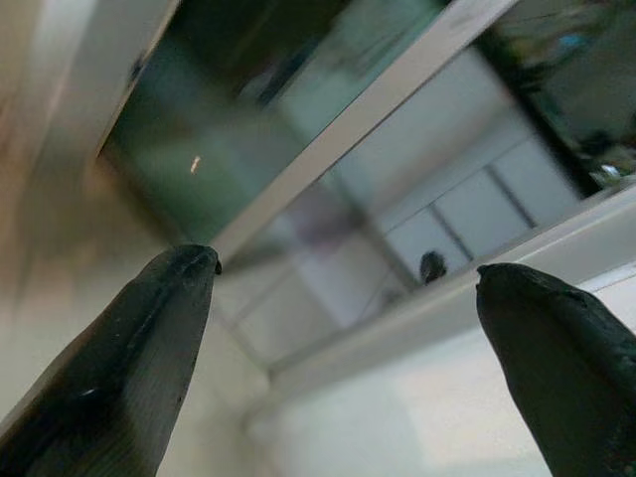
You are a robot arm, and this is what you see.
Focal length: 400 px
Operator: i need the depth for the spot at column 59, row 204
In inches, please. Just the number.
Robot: 32
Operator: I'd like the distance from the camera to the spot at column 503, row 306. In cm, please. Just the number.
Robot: 9
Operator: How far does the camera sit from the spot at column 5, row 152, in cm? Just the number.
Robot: 80
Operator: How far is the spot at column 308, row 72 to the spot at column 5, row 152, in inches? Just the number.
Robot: 25
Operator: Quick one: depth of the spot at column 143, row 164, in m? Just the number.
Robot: 1.05
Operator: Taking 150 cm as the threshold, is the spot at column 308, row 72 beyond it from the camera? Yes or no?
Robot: No
